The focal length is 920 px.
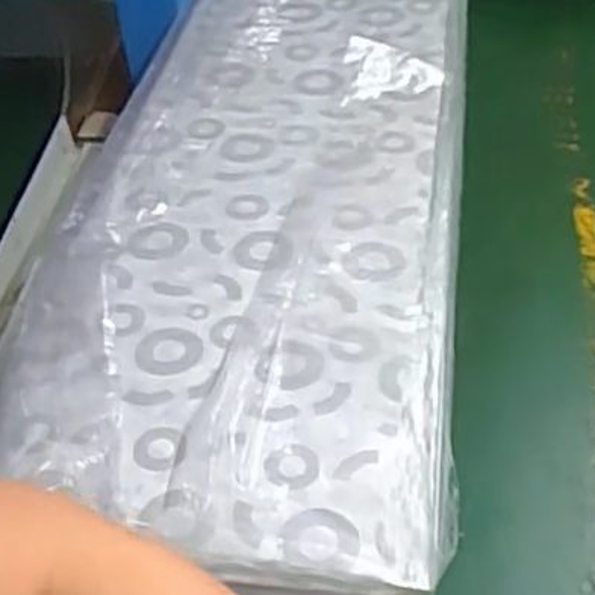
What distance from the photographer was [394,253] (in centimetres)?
73.8

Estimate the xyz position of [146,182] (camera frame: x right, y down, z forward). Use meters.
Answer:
(-0.135, -0.100, 0.835)

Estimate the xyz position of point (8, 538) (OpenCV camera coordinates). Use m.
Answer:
(-0.103, 0.085, 0.319)

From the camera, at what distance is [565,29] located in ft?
3.854

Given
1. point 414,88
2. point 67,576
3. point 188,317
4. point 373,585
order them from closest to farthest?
point 67,576 → point 373,585 → point 188,317 → point 414,88

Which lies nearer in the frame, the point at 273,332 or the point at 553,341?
the point at 273,332

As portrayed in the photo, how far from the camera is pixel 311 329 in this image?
0.672 m

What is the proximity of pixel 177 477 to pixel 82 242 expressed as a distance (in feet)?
0.881

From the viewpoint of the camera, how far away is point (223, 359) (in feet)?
2.160

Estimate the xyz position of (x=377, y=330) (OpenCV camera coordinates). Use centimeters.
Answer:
(5.9, 2.5, 67.8)

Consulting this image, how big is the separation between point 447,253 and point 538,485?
0.187m

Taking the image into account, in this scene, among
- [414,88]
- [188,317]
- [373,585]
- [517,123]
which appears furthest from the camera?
[517,123]

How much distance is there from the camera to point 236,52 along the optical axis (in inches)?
39.34

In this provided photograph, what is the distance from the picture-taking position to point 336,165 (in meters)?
0.853

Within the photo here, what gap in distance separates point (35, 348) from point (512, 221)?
0.493 metres

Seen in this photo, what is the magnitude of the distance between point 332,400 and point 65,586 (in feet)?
1.076

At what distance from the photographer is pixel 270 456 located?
59.4 cm

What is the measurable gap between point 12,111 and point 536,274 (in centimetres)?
82.0

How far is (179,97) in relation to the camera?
0.943m

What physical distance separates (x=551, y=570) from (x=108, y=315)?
0.365 m

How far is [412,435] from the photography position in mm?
609

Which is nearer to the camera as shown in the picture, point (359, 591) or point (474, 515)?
point (359, 591)

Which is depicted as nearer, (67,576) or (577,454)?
(67,576)
